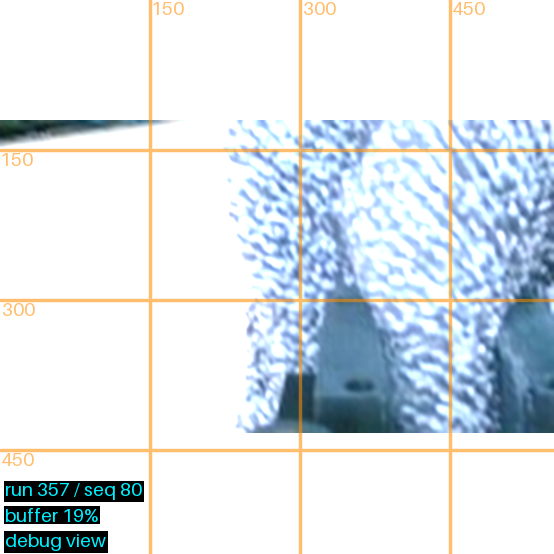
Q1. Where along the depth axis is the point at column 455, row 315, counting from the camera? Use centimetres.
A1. 8.1 centimetres

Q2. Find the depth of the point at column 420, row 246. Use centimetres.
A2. 8.4 centimetres

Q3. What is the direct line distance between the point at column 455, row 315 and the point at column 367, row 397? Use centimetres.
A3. 1.8 centimetres

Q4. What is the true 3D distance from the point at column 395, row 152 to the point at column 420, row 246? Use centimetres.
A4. 1.4 centimetres

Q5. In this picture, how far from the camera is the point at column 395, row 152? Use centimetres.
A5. 8.9 centimetres

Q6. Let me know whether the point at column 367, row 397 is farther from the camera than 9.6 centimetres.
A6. No

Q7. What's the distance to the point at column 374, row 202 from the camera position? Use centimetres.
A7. 8.9 centimetres

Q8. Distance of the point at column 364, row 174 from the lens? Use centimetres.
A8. 9.2 centimetres

